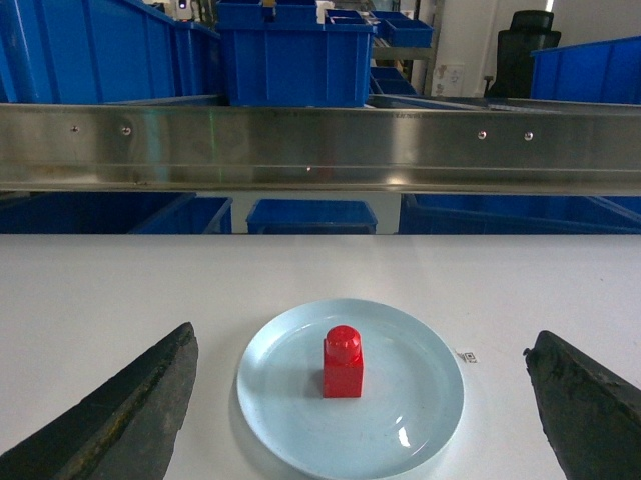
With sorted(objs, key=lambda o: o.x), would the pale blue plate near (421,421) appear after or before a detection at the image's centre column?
after

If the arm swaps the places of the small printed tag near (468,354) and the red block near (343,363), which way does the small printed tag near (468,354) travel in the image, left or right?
left

